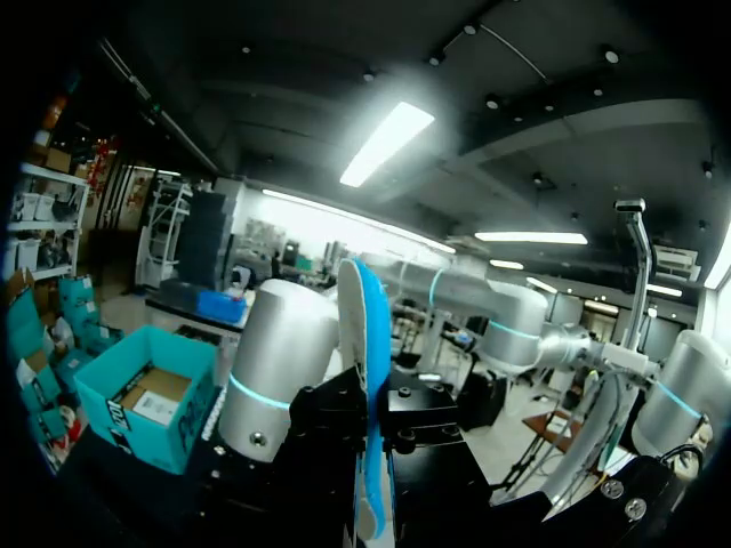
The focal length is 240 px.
Compute the depth of point (482, 155) in camera coordinates. Roughly is fine. Spell it out.
two hundred twenty centimetres
Which is nearer to the camera, would you say: point (310, 298) or point (260, 222)?
point (310, 298)
For this image, determine the depth of point (495, 156). Roughly is fine. Spell it out.
two hundred twelve centimetres
